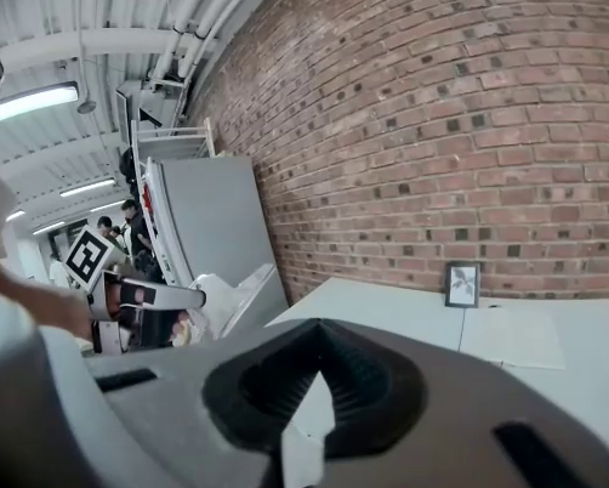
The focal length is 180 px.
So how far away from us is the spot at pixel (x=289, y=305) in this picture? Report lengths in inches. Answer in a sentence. In camera coordinates, the spot at pixel (x=289, y=305) has a depth of 53.8 in.
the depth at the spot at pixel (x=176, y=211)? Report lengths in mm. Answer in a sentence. Measured from the camera, the spot at pixel (x=176, y=211) is 756 mm away.
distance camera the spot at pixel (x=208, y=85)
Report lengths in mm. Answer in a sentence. The distance from the camera to the spot at pixel (x=208, y=85) is 1247 mm.
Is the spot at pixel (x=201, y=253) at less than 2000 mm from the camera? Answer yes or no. Yes
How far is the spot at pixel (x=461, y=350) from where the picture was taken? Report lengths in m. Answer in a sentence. From the viewpoint of this photo, the spot at pixel (x=461, y=350) is 0.335 m away.
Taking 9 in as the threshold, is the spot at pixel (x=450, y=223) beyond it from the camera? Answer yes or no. Yes
